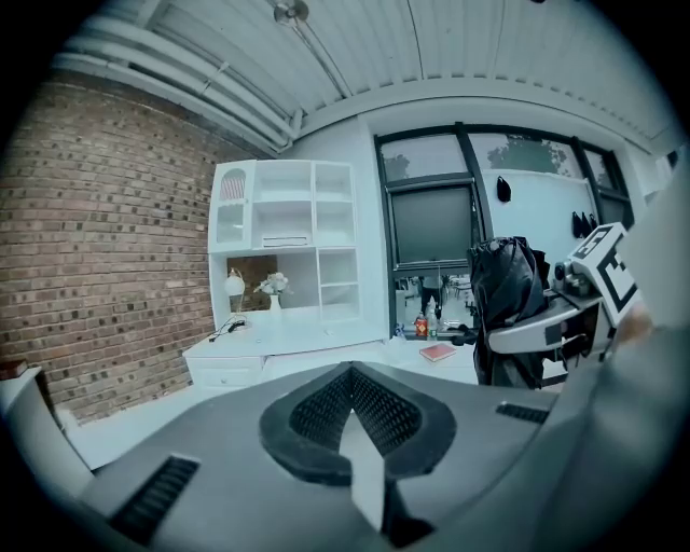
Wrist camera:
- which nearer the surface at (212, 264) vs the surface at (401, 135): The surface at (212, 264)
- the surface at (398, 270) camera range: 1.454 meters
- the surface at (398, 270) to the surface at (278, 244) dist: 1.031 meters
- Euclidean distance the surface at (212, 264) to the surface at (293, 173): 0.871 meters
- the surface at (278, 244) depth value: 0.956 meters
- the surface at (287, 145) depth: 1.386 meters
